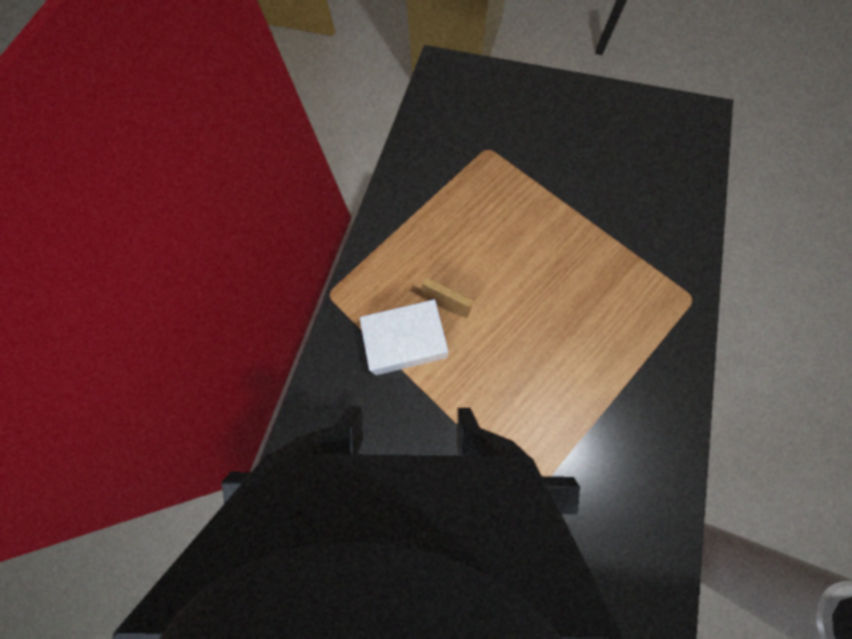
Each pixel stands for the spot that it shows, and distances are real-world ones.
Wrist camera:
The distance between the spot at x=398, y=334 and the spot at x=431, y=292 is 7.3 centimeters.
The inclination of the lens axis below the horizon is 74°.
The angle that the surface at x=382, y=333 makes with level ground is 0°.
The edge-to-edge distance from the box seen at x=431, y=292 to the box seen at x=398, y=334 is 1.0 centimeters.
